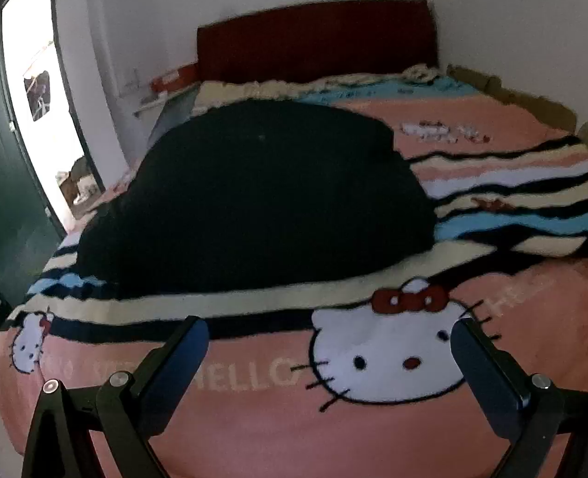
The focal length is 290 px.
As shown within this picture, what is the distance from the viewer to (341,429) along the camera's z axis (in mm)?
166

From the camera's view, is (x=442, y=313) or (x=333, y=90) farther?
(x=333, y=90)

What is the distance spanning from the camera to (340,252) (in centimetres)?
30.1

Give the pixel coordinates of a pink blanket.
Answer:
(578, 336)

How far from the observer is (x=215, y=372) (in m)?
0.23

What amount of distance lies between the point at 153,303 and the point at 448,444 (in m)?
0.35

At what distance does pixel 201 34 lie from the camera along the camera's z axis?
4.533 ft

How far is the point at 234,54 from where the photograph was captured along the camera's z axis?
1430 mm

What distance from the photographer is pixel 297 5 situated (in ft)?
4.15

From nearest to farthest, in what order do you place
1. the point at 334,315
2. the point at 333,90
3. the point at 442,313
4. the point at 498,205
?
1. the point at 442,313
2. the point at 334,315
3. the point at 498,205
4. the point at 333,90

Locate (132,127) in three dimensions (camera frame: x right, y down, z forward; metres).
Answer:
(-0.917, -0.605, 1.318)

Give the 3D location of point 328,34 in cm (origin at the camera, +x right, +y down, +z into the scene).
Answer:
(16.3, -118.2, 132.8)

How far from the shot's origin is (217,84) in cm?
149.8

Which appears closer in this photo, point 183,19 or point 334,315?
point 334,315

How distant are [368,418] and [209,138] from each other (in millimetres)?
360

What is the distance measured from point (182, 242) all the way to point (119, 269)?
116 millimetres

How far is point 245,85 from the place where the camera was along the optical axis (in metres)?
1.48

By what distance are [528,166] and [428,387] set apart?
0.55 meters
